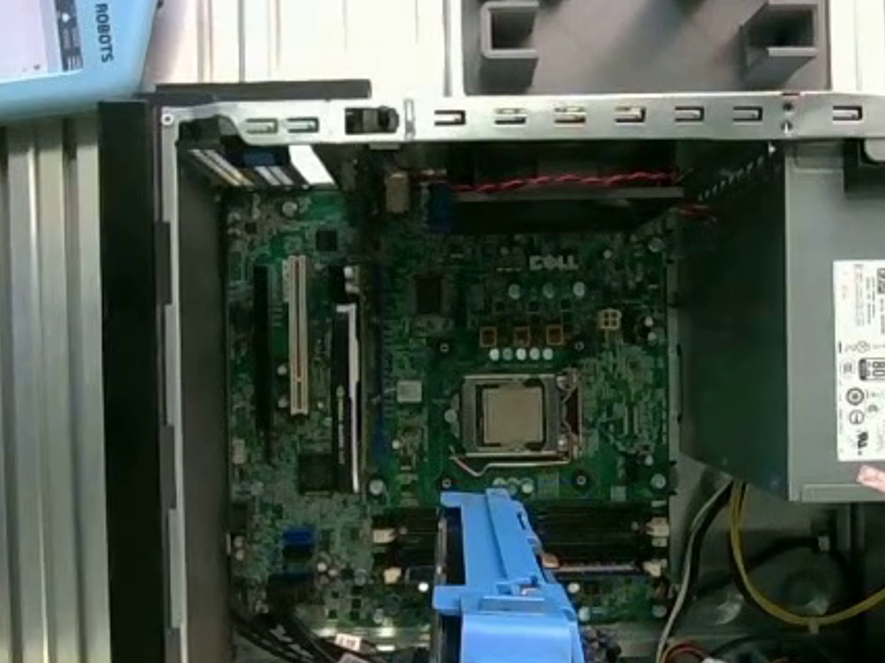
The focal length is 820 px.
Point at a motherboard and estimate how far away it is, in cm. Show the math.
Location: (420, 356)
Edge pixels: (229, 401), (667, 393)
Size in the image = sqrt((667 - 229)^2 + (401 - 393)^2) = 438 px
Physical size ≈ 24.3 cm
Distance from the camera = focal length * physical size / size in the image = 820 * 24.3 / 438 = 45.5 cm
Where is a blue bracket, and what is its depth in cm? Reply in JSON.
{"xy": [522, 651], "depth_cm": 12.3}
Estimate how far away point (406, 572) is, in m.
0.442
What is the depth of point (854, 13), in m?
0.471
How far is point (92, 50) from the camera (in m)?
0.430
